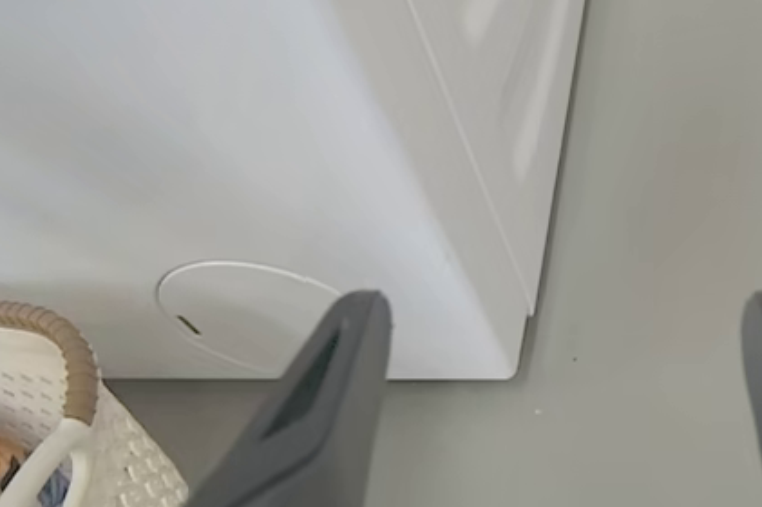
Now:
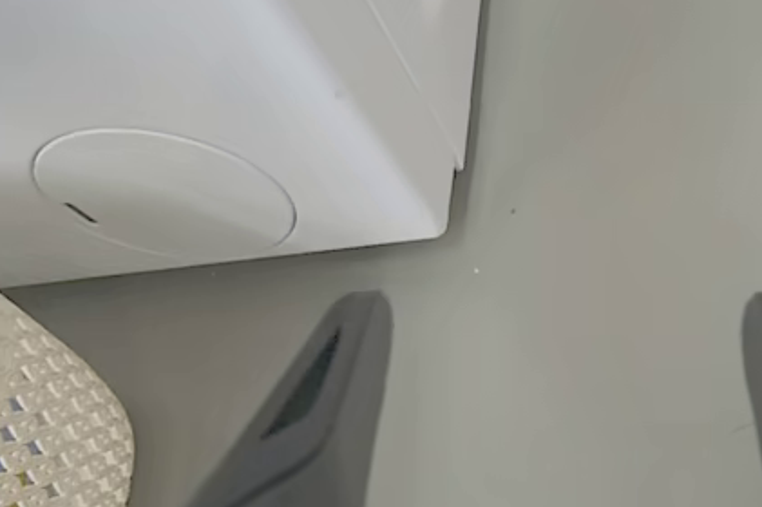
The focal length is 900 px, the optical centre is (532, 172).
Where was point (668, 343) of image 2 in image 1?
[715, 506]
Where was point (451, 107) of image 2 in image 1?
[529, 259]
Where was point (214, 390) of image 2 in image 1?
hidden
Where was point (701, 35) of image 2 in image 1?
[761, 211]
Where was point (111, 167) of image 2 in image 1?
[226, 290]
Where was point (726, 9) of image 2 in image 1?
out of view
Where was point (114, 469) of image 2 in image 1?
out of view
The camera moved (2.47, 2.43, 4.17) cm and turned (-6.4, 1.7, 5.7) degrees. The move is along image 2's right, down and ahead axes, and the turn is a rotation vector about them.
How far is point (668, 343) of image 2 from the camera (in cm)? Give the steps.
Match in image 1: (715, 506)
Lens distortion: small
With the camera's turn undone = (715, 506) rotated by (6.4, -1.7, -5.7) degrees = (708, 377)
Disparity in x = 708 - 668 = 40 px
Pixels from centre = 708 - 532 = 176 px
Depth = (focal length * move right - pixels from centre * move ahead) / disparity = (900 * 2.47 - 176 * 4.17) / 40 = (2223 - 733.92) / 40 = 1489.08 / 40 = 37.2 cm
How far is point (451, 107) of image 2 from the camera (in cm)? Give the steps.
Match in image 1: (529, 259)
Lens distortion: small
With the camera's turn undone = (529, 259) rotated by (6.4, -1.7, -5.7) degrees = (506, 160)
Disparity in x = 506 - 451 = 55 px
Pixels from centre = 506 - 532 = -26 px
Depth = (focal length * move right - pixels from centre * move ahead) / disparity = (900 * 2.47 - (-26) * 4.17) / 55 = (2223 - (-108.42)) / 55 = 2331.42 / 55 = 42.4 cm
